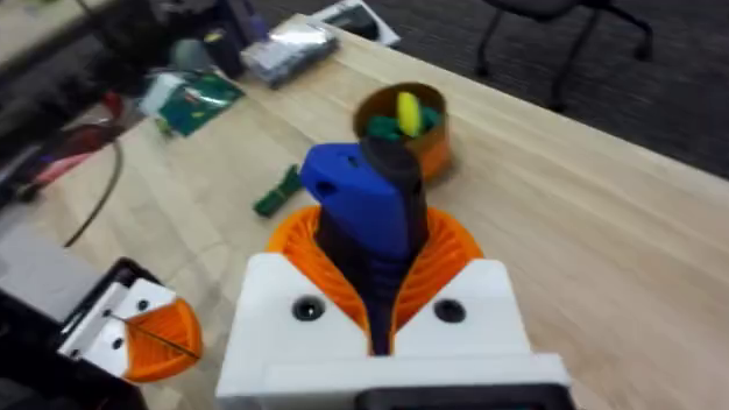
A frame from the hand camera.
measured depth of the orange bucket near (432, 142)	56.3 cm
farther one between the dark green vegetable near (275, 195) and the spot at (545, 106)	The spot at (545, 106)
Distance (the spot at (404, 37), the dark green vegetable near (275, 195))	203.3 cm
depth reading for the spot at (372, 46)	90.4 cm
